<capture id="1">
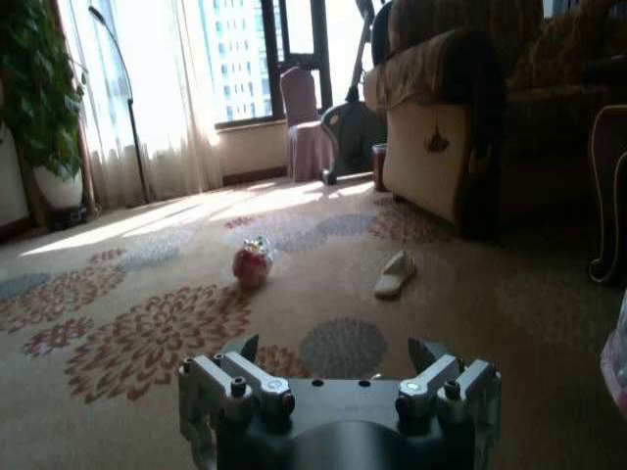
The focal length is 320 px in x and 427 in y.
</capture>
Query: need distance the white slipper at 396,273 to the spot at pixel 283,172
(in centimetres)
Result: 280
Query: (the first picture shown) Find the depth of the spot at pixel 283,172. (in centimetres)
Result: 380
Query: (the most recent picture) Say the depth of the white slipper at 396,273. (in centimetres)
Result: 117
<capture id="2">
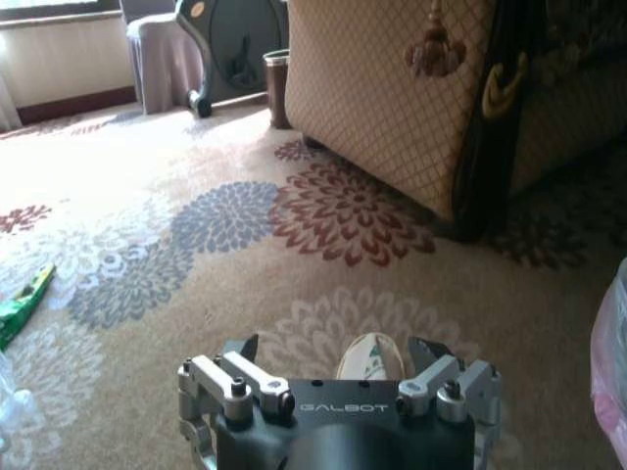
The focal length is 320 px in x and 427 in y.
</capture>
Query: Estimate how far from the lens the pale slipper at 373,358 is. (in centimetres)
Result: 48
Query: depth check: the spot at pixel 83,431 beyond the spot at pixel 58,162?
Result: no
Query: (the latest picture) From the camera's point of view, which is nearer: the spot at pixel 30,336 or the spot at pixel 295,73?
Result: spot at pixel 30,336
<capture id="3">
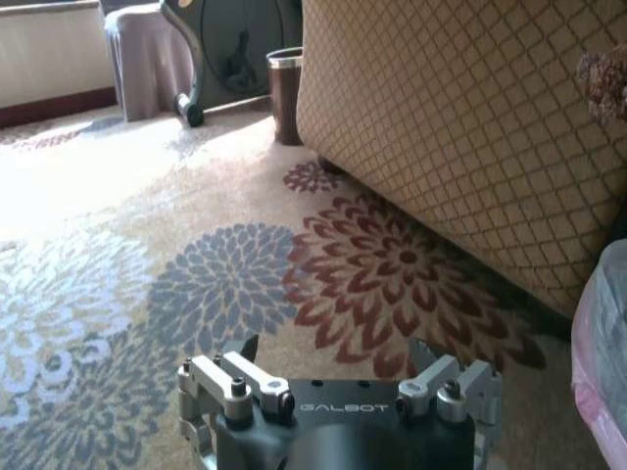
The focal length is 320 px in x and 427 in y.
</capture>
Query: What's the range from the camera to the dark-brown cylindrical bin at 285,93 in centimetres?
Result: 122
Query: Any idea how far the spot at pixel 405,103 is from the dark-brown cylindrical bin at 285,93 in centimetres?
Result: 66
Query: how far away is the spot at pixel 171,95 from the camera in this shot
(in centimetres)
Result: 188
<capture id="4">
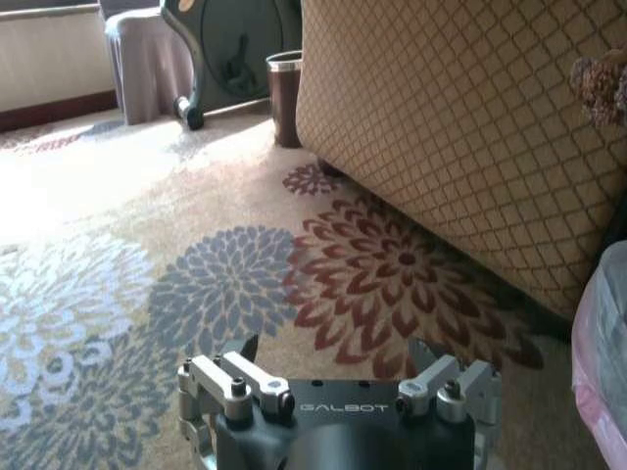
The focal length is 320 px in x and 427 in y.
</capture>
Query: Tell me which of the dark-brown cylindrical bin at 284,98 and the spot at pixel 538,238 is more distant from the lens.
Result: dark-brown cylindrical bin at 284,98
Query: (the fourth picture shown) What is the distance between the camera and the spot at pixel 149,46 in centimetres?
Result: 179
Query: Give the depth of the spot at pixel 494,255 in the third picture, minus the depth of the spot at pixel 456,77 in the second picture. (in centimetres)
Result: -10
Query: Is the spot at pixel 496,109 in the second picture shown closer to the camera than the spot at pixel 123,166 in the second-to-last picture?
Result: yes
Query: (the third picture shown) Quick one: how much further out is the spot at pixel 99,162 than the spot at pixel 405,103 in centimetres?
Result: 68
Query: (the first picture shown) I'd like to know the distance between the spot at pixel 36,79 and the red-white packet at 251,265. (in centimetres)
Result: 251
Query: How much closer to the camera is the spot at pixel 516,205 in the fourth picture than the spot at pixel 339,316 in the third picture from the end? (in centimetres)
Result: 13
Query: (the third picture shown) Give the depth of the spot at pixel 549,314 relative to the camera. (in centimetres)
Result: 56
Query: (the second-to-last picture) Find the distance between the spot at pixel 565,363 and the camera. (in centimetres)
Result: 49
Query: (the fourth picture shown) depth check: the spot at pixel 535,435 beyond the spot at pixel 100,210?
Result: no
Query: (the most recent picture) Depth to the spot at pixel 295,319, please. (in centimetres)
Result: 61
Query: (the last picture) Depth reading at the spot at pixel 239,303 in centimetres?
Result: 66
